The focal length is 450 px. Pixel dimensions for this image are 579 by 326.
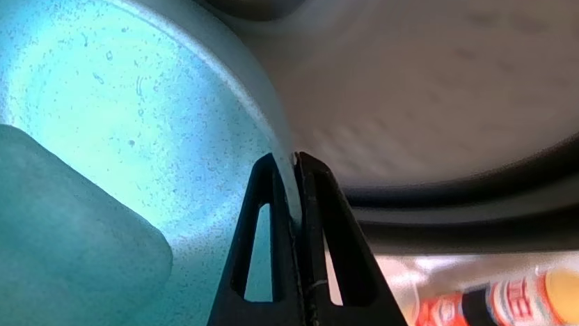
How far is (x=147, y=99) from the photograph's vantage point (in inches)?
5.87

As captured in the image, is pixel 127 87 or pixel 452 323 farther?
pixel 452 323

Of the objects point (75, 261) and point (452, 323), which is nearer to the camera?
point (75, 261)

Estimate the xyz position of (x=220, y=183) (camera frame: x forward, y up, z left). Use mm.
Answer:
(164, -8, 26)

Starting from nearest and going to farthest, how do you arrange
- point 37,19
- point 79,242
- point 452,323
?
1. point 37,19
2. point 79,242
3. point 452,323

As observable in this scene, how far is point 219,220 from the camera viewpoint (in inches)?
6.68

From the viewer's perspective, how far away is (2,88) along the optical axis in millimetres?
138

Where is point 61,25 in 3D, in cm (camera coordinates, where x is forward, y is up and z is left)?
(12.9, 4.1, 6.7)

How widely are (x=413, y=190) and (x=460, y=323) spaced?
0.439 meters

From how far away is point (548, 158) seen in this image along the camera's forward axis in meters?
0.141

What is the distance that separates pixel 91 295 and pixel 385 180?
0.387ft

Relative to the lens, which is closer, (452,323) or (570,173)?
(570,173)

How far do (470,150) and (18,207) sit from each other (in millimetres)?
155

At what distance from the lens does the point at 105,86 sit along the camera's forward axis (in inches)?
5.76

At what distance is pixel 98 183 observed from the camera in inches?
6.55

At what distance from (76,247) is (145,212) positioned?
2.9 centimetres

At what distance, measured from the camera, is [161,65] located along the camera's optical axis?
0.142 metres

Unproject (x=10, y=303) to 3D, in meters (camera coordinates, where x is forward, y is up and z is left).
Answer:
(0.137, -0.046, 0.091)

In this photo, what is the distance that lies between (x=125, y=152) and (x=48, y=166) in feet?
0.094

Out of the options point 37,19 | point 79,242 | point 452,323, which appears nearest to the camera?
point 37,19

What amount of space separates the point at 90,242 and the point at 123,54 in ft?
0.234

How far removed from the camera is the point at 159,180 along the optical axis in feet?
0.547

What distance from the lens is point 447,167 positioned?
0.160 metres
